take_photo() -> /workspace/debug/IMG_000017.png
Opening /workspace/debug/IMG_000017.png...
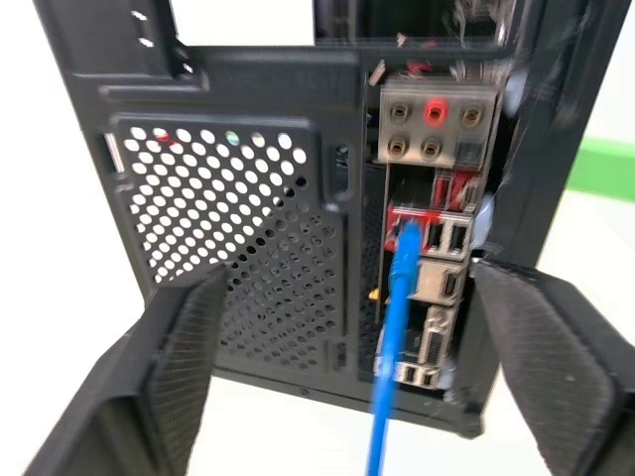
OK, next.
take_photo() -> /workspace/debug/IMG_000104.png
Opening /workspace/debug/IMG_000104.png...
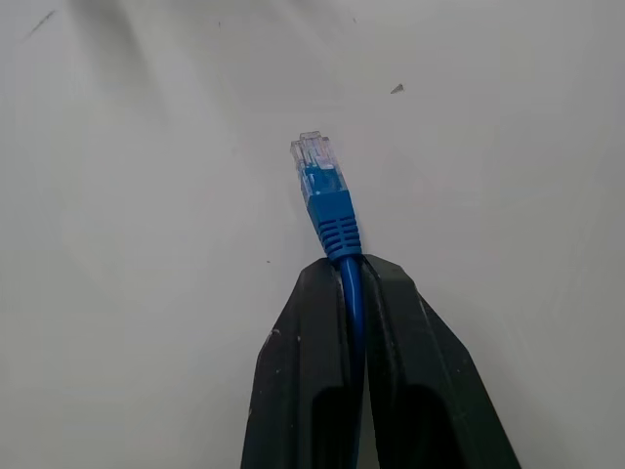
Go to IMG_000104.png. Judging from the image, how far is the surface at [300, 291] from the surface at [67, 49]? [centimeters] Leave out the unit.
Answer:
15.4
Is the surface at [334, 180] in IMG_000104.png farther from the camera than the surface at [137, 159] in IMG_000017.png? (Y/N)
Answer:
N
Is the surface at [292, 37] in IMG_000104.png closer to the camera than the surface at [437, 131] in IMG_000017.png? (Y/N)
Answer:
N
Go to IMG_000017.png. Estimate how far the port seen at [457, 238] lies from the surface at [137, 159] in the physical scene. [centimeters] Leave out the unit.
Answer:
13.4
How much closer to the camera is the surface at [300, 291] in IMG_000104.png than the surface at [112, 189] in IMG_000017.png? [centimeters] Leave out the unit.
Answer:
9.7
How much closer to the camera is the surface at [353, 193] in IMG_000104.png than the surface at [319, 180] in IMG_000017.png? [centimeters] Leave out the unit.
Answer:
2.8
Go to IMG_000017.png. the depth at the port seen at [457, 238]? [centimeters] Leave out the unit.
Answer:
15.0
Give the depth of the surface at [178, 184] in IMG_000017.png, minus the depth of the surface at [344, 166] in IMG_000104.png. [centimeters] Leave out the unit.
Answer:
4.1
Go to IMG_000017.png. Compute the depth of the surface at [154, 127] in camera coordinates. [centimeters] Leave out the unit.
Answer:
15.3
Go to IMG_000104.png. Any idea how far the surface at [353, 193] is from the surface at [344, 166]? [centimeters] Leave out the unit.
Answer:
1.1
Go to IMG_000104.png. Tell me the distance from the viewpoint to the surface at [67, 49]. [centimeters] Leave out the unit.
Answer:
15.8
